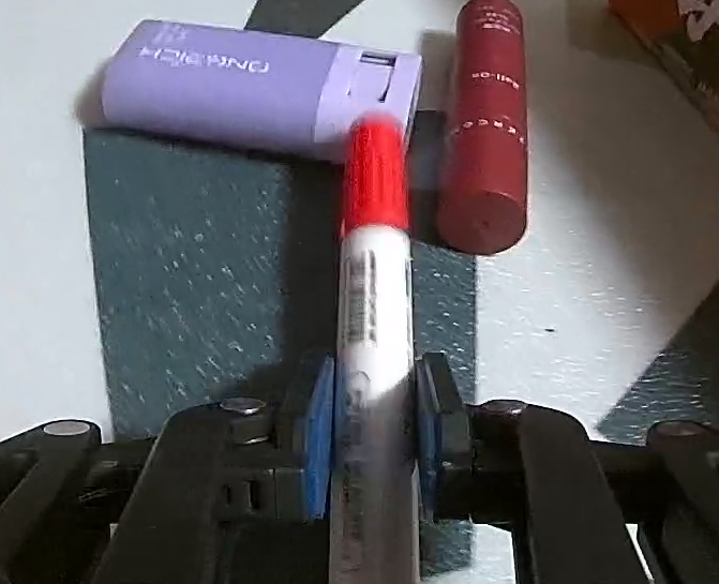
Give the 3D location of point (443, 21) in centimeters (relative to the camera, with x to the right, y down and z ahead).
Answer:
(3.1, -10.0, 28.6)

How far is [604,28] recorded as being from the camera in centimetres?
29.4

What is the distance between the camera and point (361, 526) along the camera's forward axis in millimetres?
128

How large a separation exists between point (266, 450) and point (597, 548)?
4.9 cm

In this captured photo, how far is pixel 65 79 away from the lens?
0.246 meters

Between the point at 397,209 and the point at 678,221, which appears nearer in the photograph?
the point at 397,209

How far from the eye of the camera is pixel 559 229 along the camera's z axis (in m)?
0.221

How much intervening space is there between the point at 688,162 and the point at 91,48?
0.207 m

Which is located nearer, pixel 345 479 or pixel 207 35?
pixel 345 479

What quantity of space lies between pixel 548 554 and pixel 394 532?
6.1 centimetres

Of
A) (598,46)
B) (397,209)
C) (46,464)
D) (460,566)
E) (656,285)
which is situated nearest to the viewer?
(46,464)

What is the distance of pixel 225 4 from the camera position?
0.284 metres

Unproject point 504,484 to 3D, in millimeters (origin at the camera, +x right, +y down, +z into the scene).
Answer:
(19, 26, 102)

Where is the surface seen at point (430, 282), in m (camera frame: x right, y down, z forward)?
(0.018, -0.002, 0.204)

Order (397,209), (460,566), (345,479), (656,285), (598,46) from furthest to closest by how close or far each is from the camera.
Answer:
(598,46) > (656,285) > (397,209) > (460,566) > (345,479)

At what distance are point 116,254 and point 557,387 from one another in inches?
4.54

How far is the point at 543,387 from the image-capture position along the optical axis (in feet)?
0.611

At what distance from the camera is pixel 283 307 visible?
0.195 meters

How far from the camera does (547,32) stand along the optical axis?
0.289 metres

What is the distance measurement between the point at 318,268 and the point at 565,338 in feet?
0.212

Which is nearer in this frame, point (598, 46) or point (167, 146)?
point (167, 146)

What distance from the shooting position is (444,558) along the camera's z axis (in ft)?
0.509

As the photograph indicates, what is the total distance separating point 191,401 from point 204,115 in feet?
0.282
